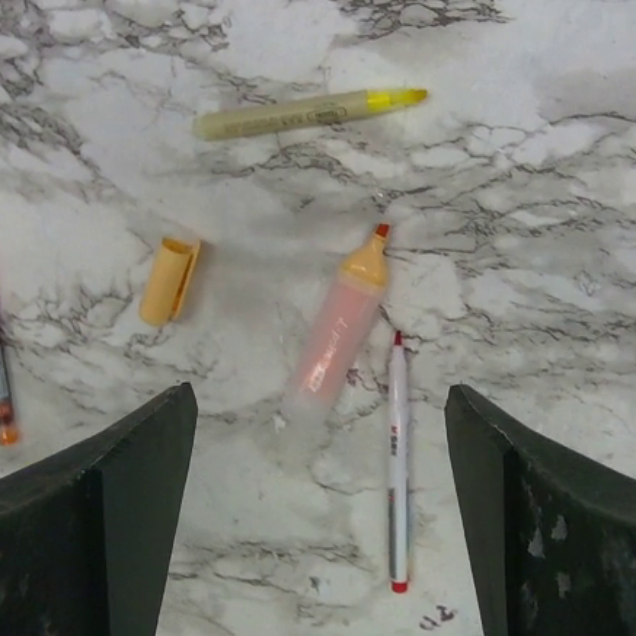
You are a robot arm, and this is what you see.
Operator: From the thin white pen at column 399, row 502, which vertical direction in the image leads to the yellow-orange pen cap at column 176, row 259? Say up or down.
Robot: up
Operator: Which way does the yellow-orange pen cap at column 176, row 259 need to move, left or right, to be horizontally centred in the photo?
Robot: right
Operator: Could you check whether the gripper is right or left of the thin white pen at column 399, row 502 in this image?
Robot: left
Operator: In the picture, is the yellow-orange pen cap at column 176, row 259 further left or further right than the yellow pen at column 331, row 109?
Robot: left
